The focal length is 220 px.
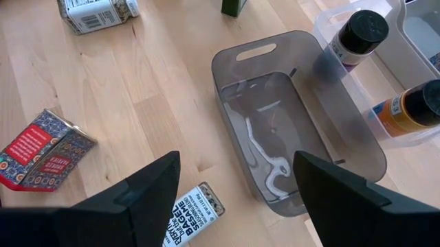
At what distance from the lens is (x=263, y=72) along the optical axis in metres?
0.337

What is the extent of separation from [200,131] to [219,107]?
43 mm

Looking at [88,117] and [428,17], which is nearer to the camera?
[88,117]

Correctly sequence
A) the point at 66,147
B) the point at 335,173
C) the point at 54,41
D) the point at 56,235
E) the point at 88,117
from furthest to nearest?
the point at 54,41 → the point at 88,117 → the point at 66,147 → the point at 335,173 → the point at 56,235

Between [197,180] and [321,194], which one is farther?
[197,180]

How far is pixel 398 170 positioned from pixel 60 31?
0.554m

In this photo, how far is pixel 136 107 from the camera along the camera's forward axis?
321mm

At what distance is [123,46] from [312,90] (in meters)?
0.303

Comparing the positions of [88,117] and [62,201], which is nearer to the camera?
[62,201]

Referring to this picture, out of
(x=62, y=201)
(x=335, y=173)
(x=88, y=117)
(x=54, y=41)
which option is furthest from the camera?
(x=54, y=41)

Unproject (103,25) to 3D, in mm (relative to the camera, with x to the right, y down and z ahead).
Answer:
(-183, -158, 351)

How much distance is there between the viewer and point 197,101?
329mm

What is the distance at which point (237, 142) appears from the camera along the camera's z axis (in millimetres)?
265

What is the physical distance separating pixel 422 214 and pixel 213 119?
0.276 meters

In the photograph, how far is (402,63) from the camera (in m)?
0.334

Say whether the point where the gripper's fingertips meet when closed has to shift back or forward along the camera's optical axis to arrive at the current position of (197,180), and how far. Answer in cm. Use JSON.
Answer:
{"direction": "forward", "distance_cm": 18.5}

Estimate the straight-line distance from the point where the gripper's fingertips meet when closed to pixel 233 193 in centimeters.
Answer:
19.6

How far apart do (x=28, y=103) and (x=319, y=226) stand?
15.41 inches

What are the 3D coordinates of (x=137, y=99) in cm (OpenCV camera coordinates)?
(-11.9, -3.6, 32.5)

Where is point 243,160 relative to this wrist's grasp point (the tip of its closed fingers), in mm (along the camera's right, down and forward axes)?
(19, 24, 156)

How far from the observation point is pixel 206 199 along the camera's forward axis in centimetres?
24.7

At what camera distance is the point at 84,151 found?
0.951 ft

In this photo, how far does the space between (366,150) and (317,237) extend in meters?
0.124

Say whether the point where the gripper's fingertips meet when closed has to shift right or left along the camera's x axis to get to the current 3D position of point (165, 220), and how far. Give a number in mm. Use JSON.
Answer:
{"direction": "left", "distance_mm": 31}

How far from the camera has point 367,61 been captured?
366mm

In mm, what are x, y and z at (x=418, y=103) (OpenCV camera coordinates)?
(204, -21, 224)

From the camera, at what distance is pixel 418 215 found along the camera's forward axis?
5.3 cm
